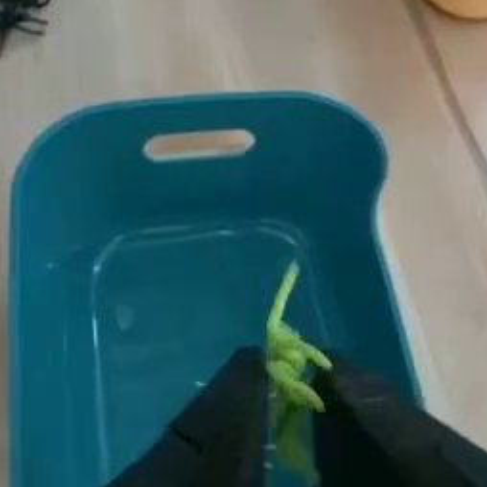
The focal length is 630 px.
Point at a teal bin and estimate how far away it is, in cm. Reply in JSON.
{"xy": [158, 244], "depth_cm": 21.6}
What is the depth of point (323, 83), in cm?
26.0
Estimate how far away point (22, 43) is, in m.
0.256
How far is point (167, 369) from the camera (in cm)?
20.0
